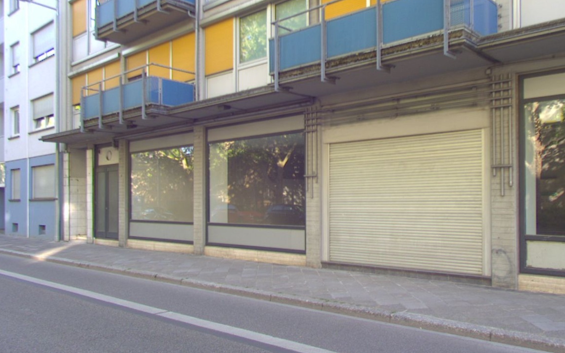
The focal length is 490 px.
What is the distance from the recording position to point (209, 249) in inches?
512

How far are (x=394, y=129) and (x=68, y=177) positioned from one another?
544 inches

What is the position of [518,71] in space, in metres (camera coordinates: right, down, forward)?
(3.73, -1.61, 7.75)

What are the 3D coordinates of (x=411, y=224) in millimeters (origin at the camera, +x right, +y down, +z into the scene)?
(2388, 860, 9016)

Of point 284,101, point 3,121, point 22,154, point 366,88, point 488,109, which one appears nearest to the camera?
point 488,109

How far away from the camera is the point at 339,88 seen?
9.68 m

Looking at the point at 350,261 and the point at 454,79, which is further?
the point at 350,261

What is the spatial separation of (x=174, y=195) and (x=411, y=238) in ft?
33.6

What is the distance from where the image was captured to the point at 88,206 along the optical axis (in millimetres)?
17478

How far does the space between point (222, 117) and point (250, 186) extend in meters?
7.59

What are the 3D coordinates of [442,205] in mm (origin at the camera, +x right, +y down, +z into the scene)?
(2833, 496, 8627)

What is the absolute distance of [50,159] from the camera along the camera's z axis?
19.9 metres

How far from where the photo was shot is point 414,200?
8970mm

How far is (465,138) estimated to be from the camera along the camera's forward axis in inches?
330

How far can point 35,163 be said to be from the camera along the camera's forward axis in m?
20.9

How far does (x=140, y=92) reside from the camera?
1270 cm

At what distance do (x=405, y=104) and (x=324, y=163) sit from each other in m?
2.15

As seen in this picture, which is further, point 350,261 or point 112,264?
point 112,264

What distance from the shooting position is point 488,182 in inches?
318

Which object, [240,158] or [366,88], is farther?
[240,158]

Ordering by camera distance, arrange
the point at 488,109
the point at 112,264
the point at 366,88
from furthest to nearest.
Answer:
1. the point at 112,264
2. the point at 366,88
3. the point at 488,109

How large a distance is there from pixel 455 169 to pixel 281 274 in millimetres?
3857

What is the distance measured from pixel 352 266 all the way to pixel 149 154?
9223 millimetres
